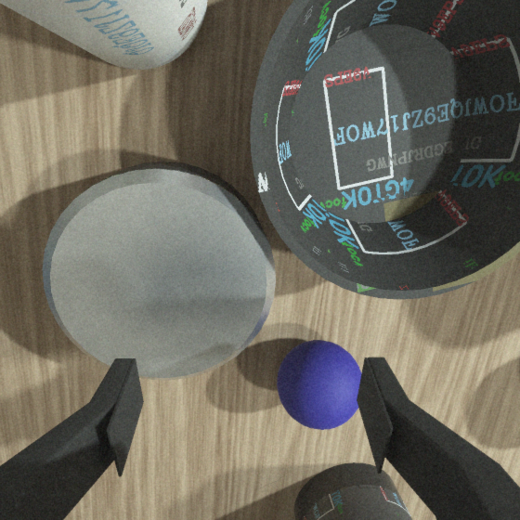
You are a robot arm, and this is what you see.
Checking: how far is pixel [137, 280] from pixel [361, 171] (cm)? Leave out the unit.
10
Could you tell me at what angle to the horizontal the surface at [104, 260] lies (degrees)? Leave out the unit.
0
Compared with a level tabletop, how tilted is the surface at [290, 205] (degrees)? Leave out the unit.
68
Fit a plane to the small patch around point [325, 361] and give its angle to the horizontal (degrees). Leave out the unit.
64
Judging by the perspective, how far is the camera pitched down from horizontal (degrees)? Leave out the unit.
69
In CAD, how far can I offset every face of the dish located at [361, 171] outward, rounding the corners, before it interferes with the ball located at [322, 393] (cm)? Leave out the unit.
4
